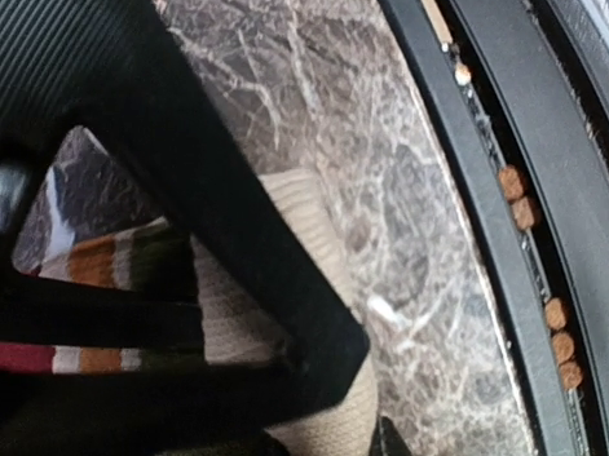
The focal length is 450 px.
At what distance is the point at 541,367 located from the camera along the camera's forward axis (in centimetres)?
9.5

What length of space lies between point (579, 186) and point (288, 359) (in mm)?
84

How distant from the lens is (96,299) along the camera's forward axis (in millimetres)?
81

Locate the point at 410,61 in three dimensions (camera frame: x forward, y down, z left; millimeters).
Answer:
(109, -44, -28)

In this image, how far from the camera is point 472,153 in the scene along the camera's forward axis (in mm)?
104

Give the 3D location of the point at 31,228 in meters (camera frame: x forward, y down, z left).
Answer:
(0.123, 0.001, 0.087)

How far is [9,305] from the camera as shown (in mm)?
70

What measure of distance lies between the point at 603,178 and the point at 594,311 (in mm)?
34

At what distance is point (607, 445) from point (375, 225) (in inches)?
3.43

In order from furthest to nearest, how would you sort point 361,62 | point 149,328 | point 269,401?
point 361,62 → point 149,328 → point 269,401

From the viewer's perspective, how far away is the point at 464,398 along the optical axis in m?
0.097

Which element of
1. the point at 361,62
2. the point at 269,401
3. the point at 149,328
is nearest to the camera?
the point at 269,401

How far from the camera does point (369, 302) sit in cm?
10.4

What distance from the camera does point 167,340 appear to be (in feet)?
0.296

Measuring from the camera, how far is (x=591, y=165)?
98 millimetres

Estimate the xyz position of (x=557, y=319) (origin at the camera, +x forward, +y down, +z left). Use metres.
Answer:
(0.100, 0.025, -0.065)

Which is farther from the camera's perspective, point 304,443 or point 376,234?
point 376,234

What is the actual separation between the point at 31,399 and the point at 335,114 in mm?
93

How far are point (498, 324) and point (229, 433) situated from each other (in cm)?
6.8

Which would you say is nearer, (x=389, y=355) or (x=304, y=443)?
(x=304, y=443)

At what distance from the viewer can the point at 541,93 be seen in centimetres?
10.2

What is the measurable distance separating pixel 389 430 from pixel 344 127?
7.2 cm

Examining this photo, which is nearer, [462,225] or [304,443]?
[304,443]
